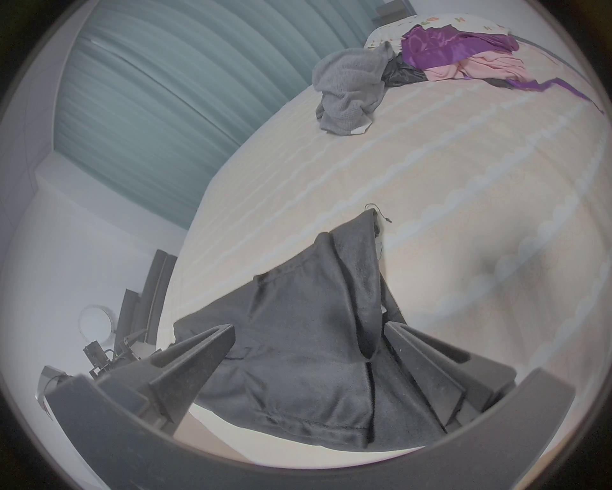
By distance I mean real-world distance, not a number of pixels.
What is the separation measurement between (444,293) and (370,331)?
0.07 m

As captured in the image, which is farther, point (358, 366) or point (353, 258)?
point (353, 258)

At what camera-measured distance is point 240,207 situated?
1.416ft

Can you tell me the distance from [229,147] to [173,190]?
0.94m

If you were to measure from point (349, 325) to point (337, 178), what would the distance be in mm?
196

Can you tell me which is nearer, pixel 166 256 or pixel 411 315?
pixel 411 315

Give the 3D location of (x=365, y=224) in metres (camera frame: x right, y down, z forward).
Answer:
(0.056, -0.020, 0.149)

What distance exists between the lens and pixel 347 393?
0.10 m

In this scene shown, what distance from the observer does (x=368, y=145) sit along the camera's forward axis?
21.9 centimetres

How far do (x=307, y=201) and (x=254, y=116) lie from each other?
1.40 meters

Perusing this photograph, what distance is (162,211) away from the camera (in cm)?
181.6

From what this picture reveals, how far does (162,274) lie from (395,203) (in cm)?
256.6

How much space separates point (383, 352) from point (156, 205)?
106.03 inches

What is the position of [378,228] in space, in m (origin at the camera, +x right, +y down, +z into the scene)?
(0.073, -0.017, 0.157)

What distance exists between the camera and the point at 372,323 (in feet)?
0.38

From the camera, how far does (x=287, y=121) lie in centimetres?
57.5

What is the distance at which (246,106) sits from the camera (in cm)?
104.3

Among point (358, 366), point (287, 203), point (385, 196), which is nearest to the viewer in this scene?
point (358, 366)

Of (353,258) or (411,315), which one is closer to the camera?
(411,315)

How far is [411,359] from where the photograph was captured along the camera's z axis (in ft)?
0.20

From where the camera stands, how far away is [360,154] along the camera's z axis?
22.3 cm

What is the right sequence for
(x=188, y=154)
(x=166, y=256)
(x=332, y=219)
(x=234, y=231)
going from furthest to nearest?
1. (x=166, y=256)
2. (x=188, y=154)
3. (x=234, y=231)
4. (x=332, y=219)

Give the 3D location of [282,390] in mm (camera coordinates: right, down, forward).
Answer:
(-24, 146, 132)
